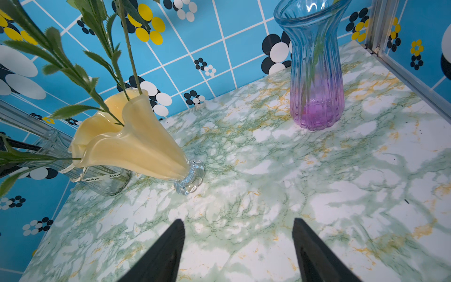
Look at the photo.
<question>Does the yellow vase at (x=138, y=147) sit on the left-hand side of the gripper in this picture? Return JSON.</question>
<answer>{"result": true}</answer>
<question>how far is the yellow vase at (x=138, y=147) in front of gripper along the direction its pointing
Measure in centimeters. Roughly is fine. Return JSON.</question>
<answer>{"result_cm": 16}</answer>
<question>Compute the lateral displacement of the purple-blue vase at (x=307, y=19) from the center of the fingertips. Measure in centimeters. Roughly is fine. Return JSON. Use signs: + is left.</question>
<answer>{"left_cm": -9}</answer>
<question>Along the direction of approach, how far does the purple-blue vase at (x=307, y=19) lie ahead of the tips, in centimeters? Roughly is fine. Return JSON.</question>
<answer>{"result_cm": 19}</answer>
